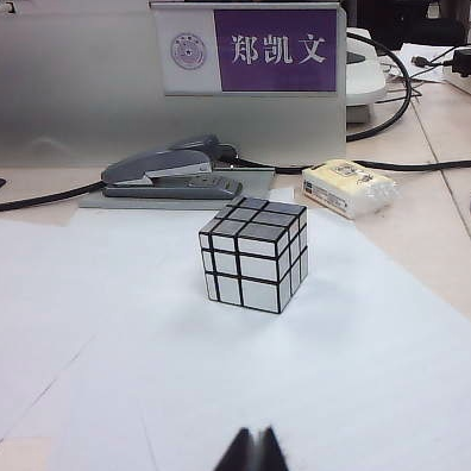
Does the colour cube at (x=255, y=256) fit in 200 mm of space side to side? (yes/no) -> yes
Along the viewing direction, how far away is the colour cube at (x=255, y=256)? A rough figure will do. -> 357 mm
